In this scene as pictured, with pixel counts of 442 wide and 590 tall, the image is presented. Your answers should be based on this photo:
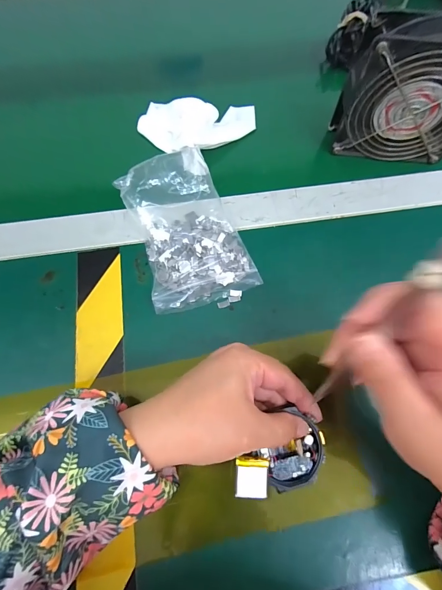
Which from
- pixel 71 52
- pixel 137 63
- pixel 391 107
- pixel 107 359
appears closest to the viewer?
pixel 107 359

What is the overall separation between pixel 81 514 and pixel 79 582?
95mm

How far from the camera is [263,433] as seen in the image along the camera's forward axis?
19.2 cm

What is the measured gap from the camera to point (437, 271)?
136 mm

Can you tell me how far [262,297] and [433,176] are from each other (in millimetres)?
241

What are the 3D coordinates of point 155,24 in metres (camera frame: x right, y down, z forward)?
(-0.162, -0.670, 0.801)

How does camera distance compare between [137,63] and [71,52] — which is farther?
[137,63]

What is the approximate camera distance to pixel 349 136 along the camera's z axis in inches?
13.36

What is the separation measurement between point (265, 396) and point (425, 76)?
0.302 meters

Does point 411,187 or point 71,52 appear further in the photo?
point 71,52

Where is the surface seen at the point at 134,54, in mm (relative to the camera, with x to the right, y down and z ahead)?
(-217, -605, 813)

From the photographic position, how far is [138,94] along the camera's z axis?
34.26 inches

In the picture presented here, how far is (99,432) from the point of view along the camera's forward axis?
6.95 inches

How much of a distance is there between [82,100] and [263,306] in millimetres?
804

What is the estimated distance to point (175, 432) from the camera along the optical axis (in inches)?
6.89

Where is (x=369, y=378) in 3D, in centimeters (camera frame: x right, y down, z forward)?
(7.5, 4.2, 16.3)

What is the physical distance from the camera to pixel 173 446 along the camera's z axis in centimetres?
17.4

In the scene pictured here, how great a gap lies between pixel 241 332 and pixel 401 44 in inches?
10.71

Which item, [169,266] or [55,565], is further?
[169,266]

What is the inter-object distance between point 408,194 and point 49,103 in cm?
80.4

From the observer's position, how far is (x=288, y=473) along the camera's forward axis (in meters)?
0.219

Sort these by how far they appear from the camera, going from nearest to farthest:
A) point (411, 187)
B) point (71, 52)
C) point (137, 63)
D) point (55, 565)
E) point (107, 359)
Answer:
point (55, 565)
point (107, 359)
point (411, 187)
point (71, 52)
point (137, 63)

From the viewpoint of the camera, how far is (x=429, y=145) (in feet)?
1.121
